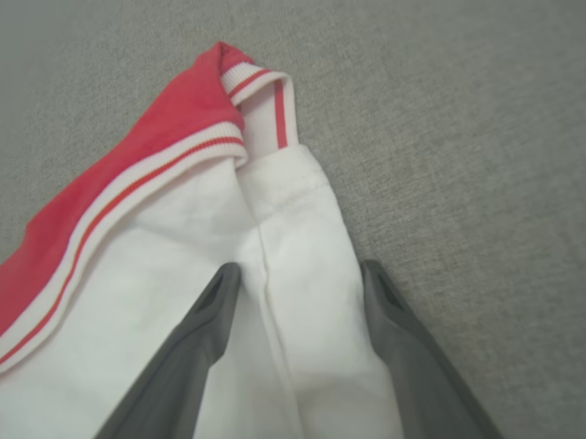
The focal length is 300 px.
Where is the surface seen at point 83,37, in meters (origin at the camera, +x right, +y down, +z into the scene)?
(-0.136, -0.118, 0.199)

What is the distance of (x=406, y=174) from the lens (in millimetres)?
89

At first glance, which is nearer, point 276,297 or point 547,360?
point 547,360

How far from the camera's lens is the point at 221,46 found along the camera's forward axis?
0.119m

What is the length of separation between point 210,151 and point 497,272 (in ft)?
0.292

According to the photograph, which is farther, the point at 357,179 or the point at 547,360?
the point at 357,179

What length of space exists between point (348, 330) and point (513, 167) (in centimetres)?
6.2

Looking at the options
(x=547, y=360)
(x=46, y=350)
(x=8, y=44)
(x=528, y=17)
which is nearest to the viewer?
(x=547, y=360)

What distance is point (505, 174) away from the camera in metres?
0.079

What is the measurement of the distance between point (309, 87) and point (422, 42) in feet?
0.124

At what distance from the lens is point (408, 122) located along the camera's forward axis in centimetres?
9.2

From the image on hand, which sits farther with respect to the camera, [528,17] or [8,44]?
[8,44]

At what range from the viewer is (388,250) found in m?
0.086

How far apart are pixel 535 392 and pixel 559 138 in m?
0.063

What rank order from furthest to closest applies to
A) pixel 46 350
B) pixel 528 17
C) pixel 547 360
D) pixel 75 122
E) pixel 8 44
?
pixel 8 44 > pixel 75 122 > pixel 46 350 > pixel 528 17 > pixel 547 360

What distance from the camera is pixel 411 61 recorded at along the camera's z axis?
0.097 meters

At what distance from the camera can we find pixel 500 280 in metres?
0.073

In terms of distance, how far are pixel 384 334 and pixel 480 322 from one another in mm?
24

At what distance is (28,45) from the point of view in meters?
0.246

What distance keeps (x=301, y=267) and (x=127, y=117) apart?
0.115 meters

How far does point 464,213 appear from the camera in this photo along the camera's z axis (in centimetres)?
8.1

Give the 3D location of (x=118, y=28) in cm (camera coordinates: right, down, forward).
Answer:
(-10.1, -11.0, 17.8)

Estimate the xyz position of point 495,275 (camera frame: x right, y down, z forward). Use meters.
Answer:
(0.051, 0.014, 0.074)
